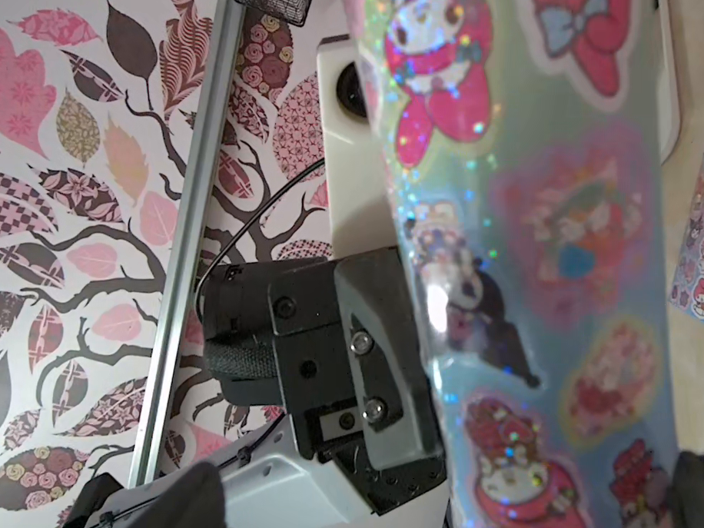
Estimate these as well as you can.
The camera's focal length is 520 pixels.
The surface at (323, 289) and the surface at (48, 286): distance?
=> About 65.7cm
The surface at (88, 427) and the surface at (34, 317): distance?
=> About 15.0cm
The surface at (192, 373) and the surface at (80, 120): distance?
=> About 33.3cm
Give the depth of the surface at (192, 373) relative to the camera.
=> About 77.3cm
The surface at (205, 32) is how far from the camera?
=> About 67.7cm
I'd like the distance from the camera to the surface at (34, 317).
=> About 74.7cm
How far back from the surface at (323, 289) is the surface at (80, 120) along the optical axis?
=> About 50.7cm
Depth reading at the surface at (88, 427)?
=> About 78.1cm
